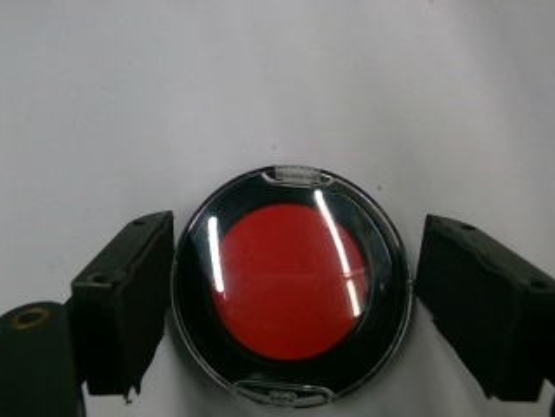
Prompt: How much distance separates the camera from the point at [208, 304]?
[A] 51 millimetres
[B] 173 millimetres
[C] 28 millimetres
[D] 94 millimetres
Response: D

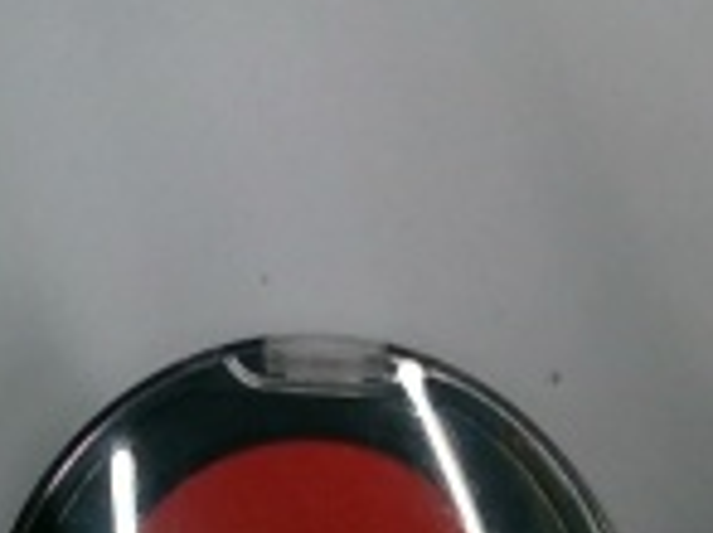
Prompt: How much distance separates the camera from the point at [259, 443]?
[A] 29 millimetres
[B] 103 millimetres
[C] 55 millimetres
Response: B

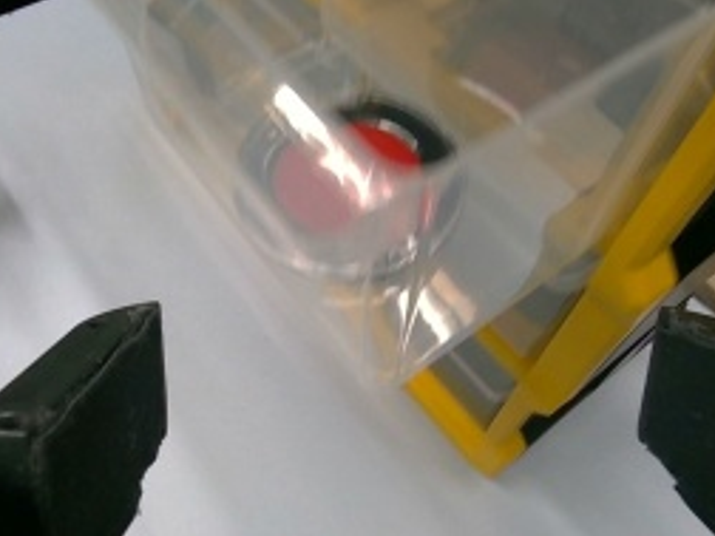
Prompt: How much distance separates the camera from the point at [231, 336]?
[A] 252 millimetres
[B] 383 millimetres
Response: B

